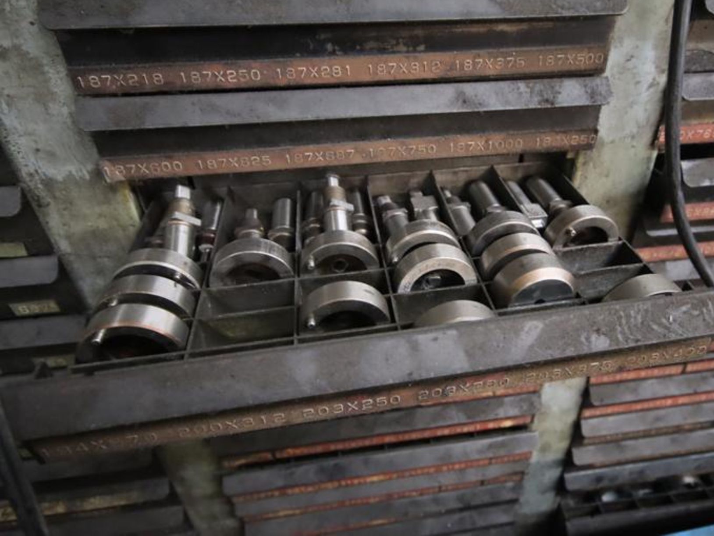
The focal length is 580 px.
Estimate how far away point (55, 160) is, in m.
0.480
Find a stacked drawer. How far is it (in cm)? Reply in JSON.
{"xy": [385, 470], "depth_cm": 73.4}
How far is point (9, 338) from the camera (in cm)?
56.0
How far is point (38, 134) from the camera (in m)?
0.466
